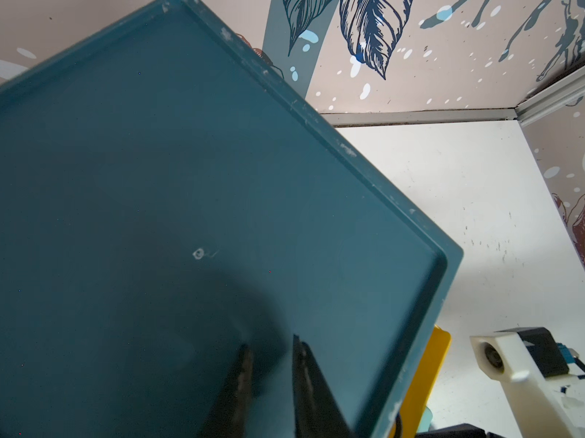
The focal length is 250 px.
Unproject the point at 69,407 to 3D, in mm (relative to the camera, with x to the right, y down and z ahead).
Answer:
(-73, 58, 75)

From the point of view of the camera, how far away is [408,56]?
410 millimetres

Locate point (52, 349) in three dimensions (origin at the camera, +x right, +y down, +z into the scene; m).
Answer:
(-0.081, 0.041, 0.077)

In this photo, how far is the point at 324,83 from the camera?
1.327 ft

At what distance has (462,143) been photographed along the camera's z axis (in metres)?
0.52

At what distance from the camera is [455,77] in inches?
19.23

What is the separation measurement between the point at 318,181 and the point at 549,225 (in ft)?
2.12

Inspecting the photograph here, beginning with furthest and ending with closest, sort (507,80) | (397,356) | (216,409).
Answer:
(507,80) → (397,356) → (216,409)

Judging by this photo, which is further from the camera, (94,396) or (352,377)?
(352,377)

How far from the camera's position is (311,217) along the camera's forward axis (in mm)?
119

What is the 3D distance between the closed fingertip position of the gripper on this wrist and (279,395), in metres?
0.02

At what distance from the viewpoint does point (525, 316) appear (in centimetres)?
45.6

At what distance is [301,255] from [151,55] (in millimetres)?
115

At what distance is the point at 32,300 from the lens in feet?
0.26

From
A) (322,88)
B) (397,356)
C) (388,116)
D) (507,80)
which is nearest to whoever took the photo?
(397,356)

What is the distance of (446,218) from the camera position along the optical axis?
45.6 centimetres

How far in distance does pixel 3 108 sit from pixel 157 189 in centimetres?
6.6

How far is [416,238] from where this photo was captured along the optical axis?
0.14 m

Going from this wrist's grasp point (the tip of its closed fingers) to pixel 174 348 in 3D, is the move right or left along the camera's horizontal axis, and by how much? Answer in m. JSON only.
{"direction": "left", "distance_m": 0.036}

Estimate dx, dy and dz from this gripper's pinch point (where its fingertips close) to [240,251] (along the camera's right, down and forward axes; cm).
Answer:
(-1.5, -3.6, 0.9)

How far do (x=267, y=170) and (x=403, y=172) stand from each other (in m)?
0.39

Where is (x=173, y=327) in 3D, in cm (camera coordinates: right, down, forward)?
(-4.5, 3.8, 9.0)

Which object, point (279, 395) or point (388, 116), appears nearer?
point (279, 395)

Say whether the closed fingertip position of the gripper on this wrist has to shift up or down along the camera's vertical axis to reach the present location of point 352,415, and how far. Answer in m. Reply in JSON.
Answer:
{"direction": "down", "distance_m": 0.026}

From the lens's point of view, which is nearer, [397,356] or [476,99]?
[397,356]

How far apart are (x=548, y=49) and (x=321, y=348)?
70.1 cm

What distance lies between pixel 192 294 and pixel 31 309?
5.3cm
